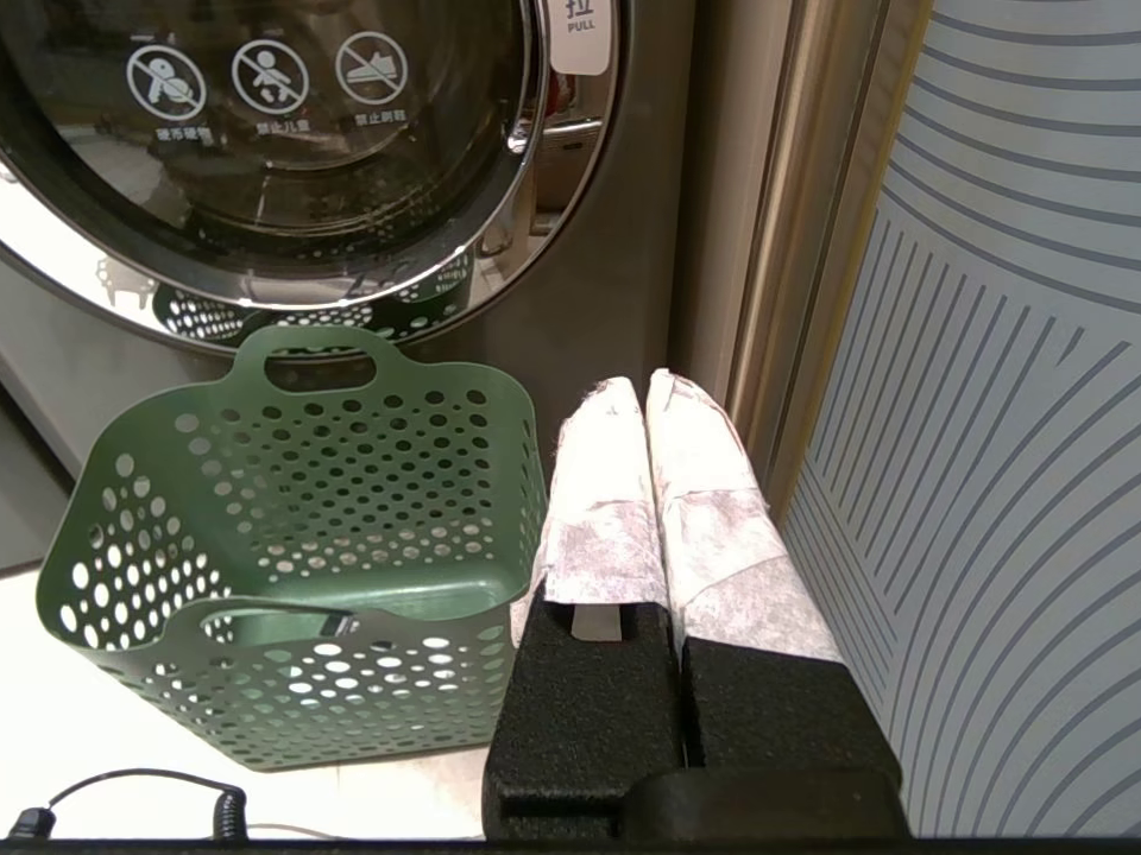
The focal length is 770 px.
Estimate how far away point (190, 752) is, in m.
0.767
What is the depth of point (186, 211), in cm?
62.1
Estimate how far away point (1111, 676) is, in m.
0.257
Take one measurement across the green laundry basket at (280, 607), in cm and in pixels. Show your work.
Actual size ~ 40.0 cm
Edges: (235, 759), (363, 330)
Size in the image = sqrt((363 - 235)**2 + (759 - 330)**2) = 448 px
